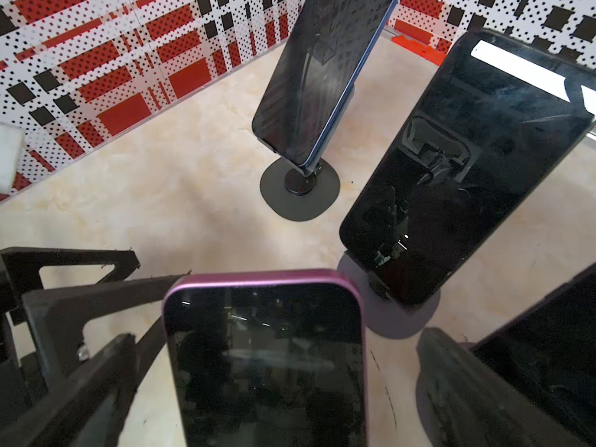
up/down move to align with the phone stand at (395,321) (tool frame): 113 mm down
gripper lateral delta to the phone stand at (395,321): 99 mm to the right
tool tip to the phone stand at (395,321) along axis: 107 mm
